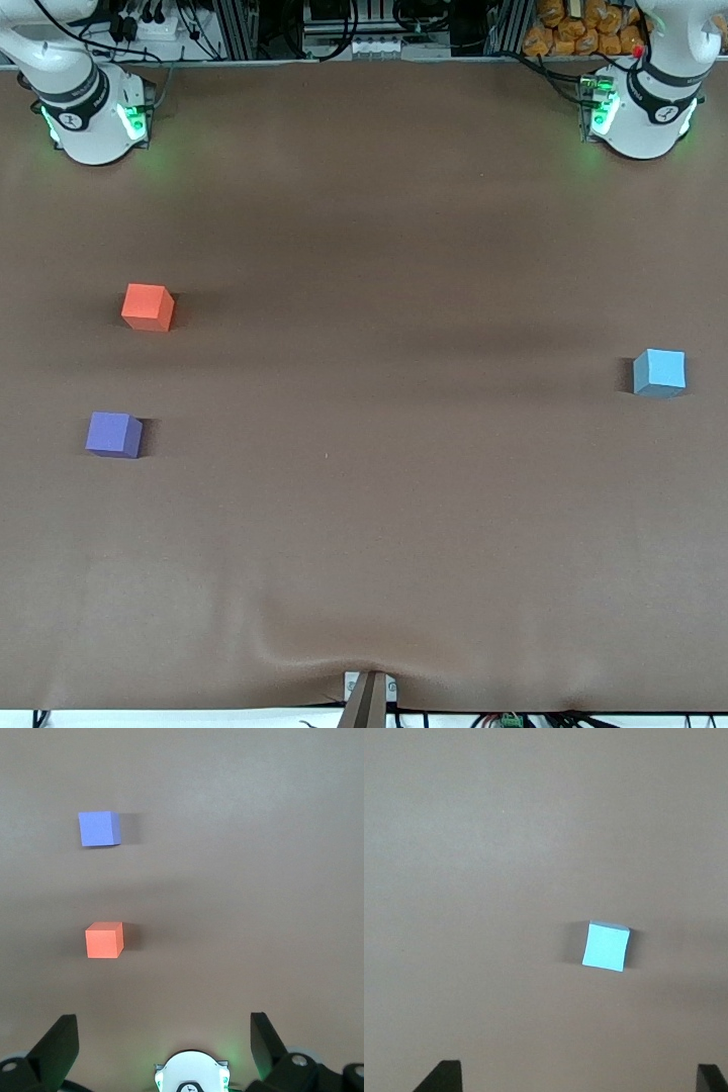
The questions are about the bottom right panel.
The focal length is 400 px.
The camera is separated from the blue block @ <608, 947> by 57 cm.
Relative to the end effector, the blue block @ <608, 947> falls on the right.
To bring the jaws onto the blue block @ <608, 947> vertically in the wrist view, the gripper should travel 1 cm up.
